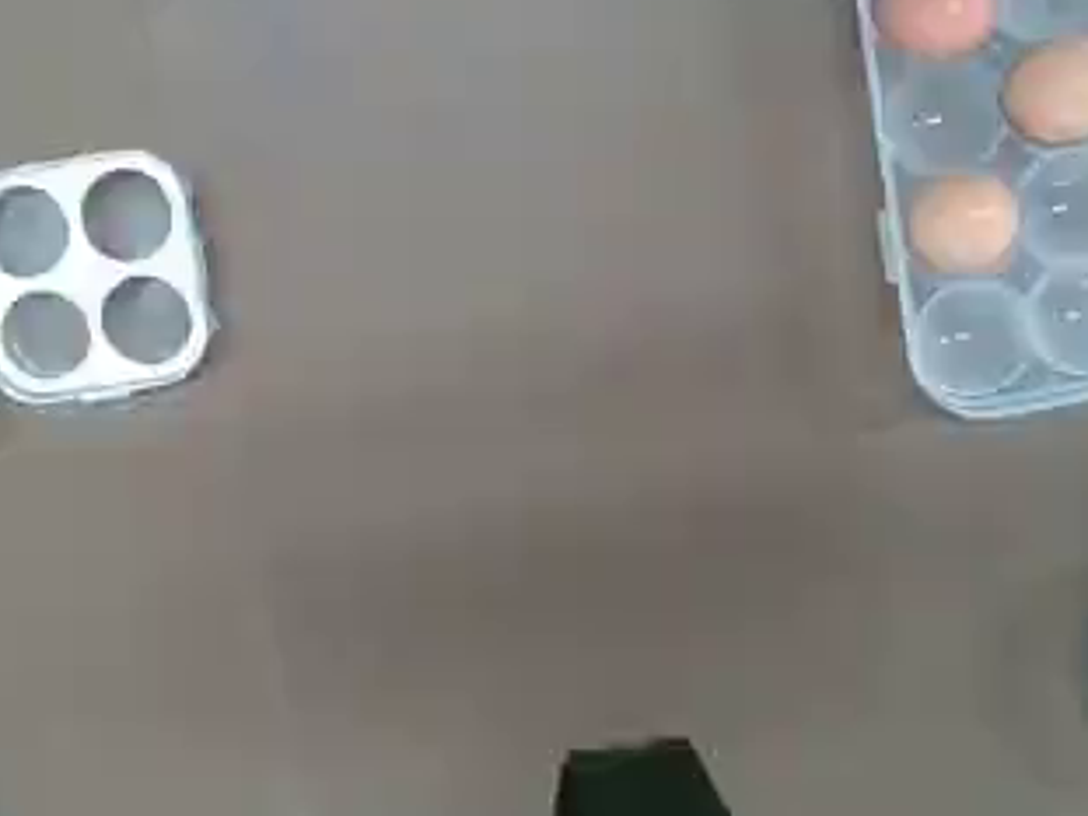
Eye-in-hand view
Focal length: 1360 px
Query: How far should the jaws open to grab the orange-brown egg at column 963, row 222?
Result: I'd say 4.2 cm.
